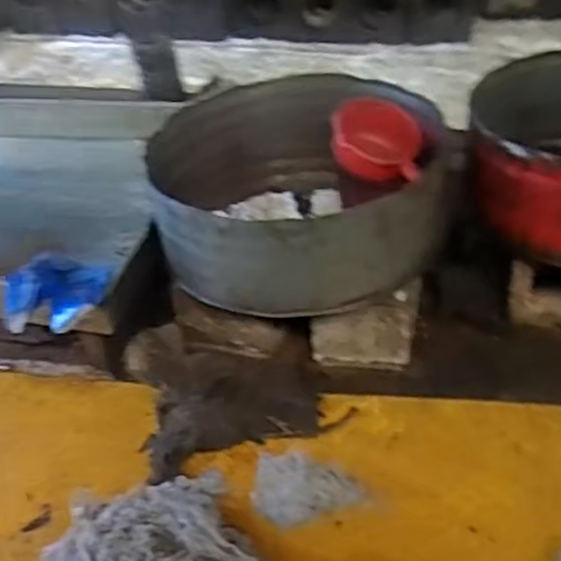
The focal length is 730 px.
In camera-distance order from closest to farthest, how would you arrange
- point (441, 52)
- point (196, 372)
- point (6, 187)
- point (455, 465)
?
point (455, 465), point (196, 372), point (6, 187), point (441, 52)

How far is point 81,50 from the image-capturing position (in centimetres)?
279.4

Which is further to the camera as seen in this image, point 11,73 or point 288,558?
point 11,73

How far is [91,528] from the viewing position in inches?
38.04

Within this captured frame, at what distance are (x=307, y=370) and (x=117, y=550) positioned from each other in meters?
0.55

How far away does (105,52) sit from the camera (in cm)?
276.3

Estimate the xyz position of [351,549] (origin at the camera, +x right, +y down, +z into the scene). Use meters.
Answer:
(0.103, 0.397, 1.044)

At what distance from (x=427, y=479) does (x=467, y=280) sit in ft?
1.45

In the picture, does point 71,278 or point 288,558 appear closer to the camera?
point 288,558

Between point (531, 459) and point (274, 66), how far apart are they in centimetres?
183.7

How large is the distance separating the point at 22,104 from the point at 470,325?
1336 millimetres

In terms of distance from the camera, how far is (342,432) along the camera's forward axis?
4.001 ft

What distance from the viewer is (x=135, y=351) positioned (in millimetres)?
1428

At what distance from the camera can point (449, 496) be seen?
1078mm

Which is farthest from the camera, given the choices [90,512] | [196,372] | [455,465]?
[196,372]

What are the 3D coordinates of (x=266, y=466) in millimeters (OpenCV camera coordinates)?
(-22, 280, 1085)

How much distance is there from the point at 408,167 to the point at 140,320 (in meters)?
0.59

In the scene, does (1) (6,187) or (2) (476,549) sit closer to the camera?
(2) (476,549)

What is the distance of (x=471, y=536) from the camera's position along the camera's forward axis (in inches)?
40.53

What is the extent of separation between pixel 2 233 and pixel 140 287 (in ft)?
1.46

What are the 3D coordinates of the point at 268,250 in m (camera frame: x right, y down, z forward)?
(-0.018, -0.045, 1.160)

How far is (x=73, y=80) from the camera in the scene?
2.62 m

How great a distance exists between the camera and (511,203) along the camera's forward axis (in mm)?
1274
